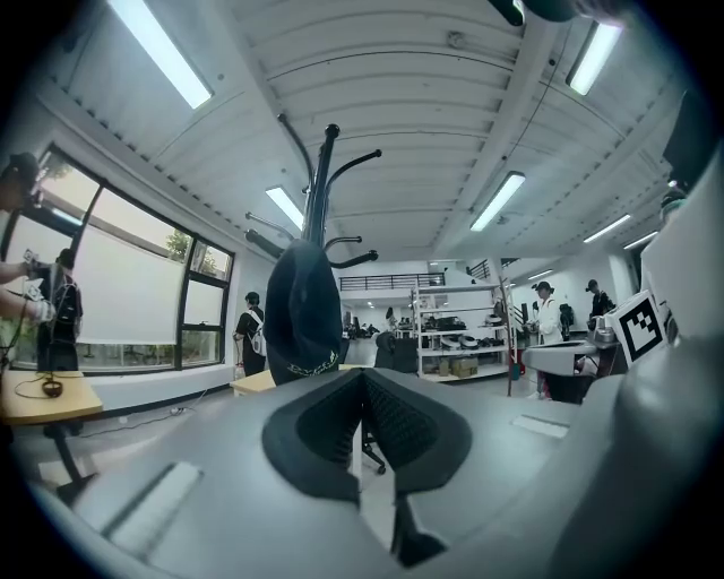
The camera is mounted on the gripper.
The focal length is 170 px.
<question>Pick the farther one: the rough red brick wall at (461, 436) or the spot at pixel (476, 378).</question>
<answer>There isn't a rough red brick wall in this view.</answer>
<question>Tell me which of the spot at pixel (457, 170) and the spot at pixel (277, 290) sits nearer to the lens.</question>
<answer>The spot at pixel (277, 290)</answer>
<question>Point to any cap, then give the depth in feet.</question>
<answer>(301, 319), 0.7 feet</answer>
